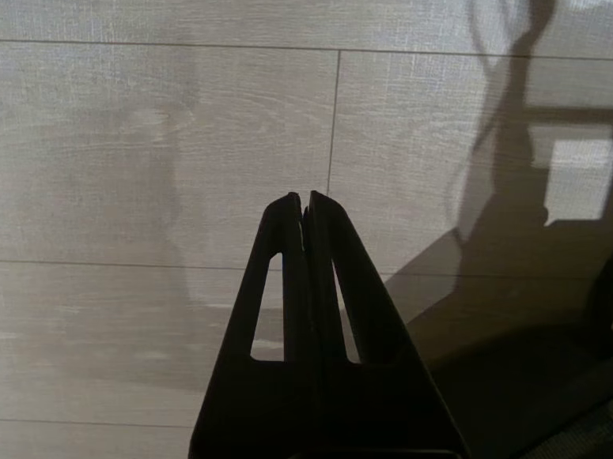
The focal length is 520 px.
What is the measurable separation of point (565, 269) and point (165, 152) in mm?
378

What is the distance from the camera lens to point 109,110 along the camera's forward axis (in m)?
0.411

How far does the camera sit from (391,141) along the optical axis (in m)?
0.439

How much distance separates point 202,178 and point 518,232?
0.285 meters

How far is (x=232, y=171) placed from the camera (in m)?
0.440

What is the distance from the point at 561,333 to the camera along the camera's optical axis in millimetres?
514

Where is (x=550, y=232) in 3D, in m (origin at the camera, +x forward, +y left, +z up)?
(0.482, -0.217, -0.003)

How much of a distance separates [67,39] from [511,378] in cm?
46.9

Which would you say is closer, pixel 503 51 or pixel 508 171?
pixel 503 51

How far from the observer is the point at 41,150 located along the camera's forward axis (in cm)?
42.1

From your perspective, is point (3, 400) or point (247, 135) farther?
point (3, 400)

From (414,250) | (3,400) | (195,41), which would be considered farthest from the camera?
(3,400)

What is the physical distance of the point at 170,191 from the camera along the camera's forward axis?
1.453 feet

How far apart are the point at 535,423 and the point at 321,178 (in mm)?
239

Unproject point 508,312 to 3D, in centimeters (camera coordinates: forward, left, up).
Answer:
(51.3, -19.2, -8.0)

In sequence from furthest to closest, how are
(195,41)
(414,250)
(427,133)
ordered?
(414,250), (427,133), (195,41)

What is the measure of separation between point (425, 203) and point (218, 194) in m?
0.181

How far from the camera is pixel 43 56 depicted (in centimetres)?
39.1

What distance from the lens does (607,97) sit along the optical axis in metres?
0.436

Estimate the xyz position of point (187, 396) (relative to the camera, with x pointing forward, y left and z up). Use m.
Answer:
(0.534, 0.126, -0.177)

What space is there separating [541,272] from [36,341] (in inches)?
19.48

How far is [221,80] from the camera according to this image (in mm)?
409

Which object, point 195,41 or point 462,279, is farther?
point 462,279
